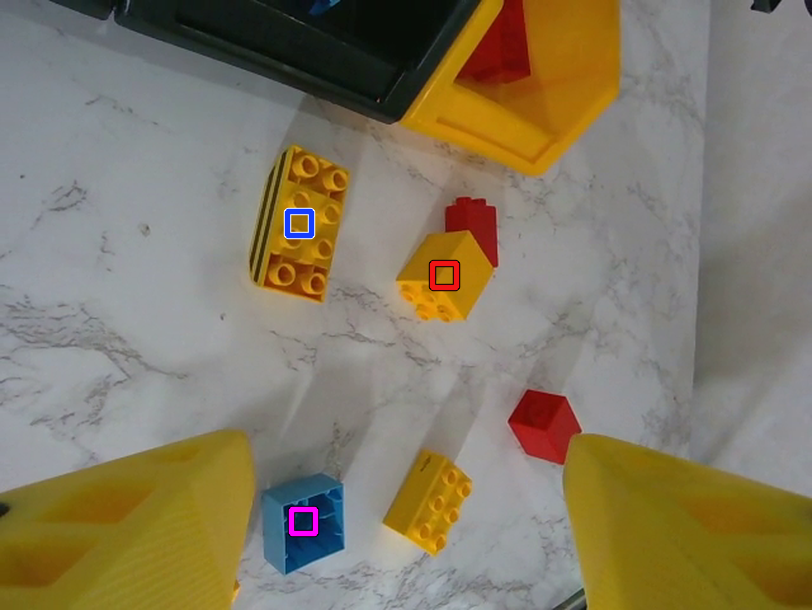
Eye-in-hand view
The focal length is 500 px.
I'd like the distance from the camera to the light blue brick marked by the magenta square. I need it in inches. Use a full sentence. The light blue brick marked by the magenta square lies at roughly 9.0 in from the camera.
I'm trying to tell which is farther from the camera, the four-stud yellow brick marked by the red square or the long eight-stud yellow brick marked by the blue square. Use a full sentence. Between the long eight-stud yellow brick marked by the blue square and the four-stud yellow brick marked by the red square, the one that lies farther from the camera is the four-stud yellow brick.
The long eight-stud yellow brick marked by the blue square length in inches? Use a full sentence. The longest visible dimension of the long eight-stud yellow brick marked by the blue square is 2.4 in.
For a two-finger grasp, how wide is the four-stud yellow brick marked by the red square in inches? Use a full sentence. To grasp the four-stud yellow brick marked by the red square, the gripper must open about 1.7 in.
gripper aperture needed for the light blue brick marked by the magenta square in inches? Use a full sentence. Width-wise, the light blue brick marked by the magenta square comes in at 1.5 in.
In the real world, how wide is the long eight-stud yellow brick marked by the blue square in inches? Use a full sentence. The width of the long eight-stud yellow brick marked by the blue square is 1.4 in.
